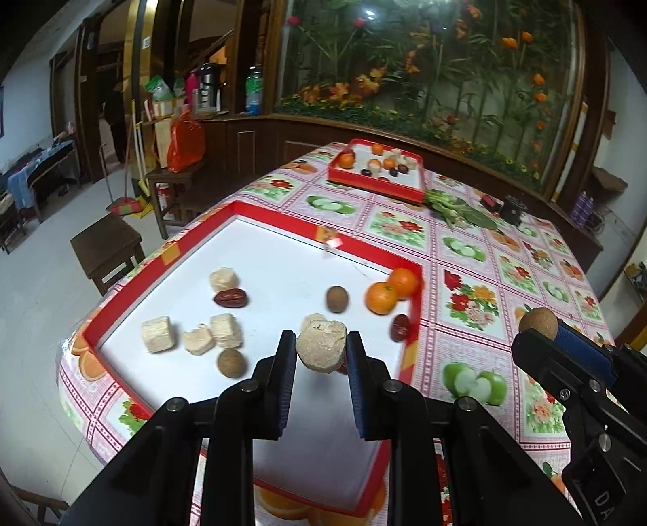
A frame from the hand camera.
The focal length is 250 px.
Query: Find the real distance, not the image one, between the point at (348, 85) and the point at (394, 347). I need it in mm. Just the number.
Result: 1280
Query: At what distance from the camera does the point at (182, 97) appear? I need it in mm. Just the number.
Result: 1220
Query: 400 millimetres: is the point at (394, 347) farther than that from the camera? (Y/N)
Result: N
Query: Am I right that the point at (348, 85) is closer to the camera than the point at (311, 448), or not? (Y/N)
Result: N
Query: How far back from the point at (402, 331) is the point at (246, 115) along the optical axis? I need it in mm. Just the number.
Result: 931
